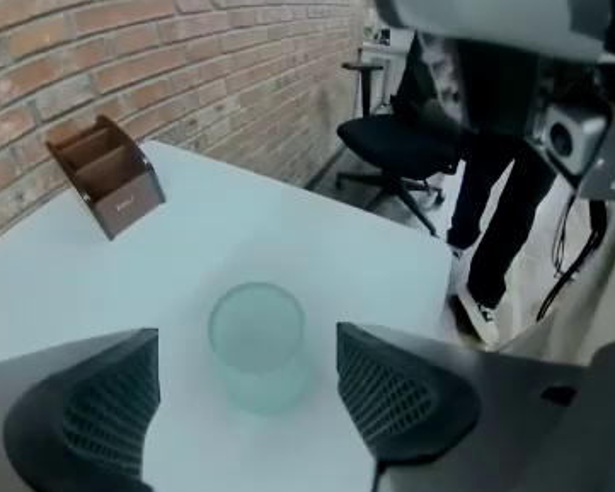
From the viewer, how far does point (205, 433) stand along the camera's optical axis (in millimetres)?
174

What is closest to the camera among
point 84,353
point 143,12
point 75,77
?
point 84,353

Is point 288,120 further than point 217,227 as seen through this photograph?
Yes

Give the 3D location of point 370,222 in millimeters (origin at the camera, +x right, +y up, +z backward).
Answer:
(81, 29, -331)

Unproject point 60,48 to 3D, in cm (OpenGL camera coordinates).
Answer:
(-39.3, 32.1, -21.9)

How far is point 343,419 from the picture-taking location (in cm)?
19.3

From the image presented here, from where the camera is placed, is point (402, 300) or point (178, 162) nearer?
point (402, 300)

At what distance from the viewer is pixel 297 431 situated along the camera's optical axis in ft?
0.61

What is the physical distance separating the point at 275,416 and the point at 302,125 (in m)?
1.12

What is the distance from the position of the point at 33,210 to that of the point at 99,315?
0.31 meters

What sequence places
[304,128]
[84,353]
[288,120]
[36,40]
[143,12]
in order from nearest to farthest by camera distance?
[84,353]
[36,40]
[143,12]
[288,120]
[304,128]

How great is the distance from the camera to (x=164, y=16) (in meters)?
0.35

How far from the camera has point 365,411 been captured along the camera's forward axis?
8.4cm

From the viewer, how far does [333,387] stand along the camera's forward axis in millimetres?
209

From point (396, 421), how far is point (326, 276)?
0.21m

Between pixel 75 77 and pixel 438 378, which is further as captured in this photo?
pixel 75 77

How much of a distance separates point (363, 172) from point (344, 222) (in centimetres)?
114.9

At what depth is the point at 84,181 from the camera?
243 millimetres

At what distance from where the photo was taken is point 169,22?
1.217ft

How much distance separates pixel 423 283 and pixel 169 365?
0.27m

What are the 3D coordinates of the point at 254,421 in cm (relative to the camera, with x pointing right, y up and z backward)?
(-3.6, -14.2, -18.6)

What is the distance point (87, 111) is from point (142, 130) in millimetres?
130

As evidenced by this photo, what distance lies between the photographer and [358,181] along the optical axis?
1393mm
